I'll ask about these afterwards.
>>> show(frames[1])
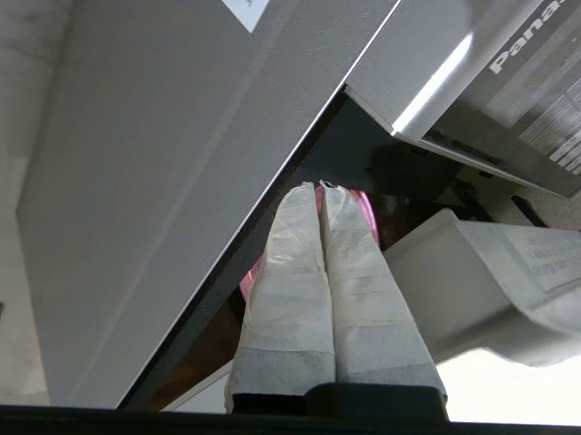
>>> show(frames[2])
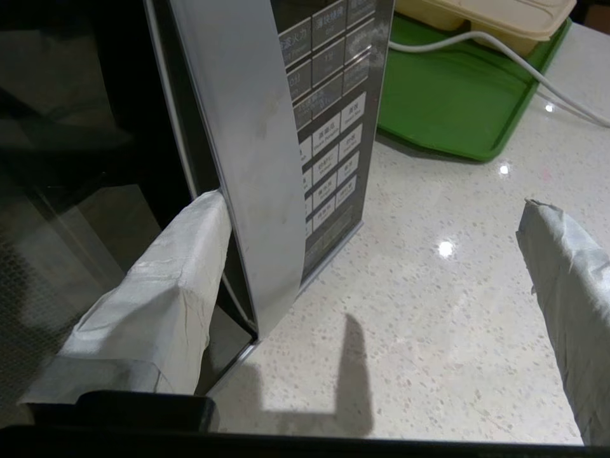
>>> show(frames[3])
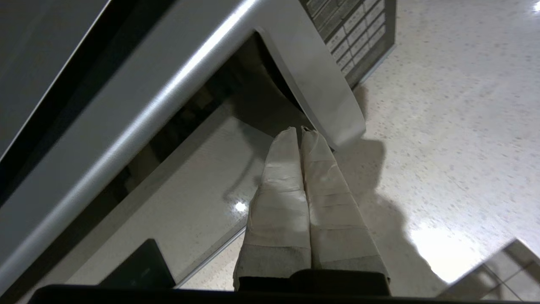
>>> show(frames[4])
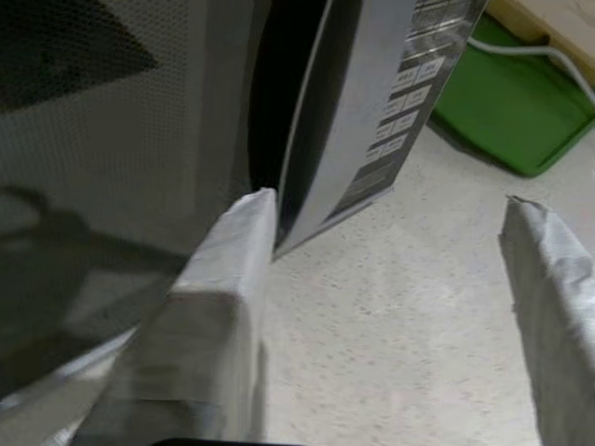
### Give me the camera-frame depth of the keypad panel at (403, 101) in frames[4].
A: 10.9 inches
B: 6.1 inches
A

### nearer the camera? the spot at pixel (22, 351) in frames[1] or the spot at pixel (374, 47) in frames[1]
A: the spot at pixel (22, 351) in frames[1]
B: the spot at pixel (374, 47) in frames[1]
B

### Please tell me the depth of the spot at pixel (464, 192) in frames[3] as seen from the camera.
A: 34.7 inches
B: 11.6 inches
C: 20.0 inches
B

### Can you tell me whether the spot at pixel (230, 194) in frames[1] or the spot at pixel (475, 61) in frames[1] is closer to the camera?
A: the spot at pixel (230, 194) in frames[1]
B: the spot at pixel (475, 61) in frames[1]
B

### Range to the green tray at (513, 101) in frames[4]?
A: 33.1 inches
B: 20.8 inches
B

